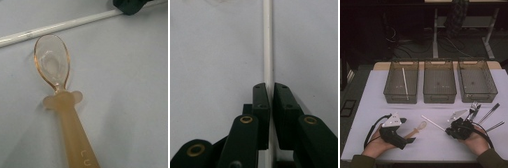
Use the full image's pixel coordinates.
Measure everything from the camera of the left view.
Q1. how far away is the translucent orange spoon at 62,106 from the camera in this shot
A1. Approximately 135mm.

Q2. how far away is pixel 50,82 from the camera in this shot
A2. Approximately 152mm.

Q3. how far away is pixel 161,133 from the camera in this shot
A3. Approximately 150mm.

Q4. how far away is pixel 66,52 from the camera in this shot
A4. Approximately 174mm.

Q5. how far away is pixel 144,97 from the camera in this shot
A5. Approximately 165mm.

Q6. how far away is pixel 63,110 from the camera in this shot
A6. Approximately 133mm.

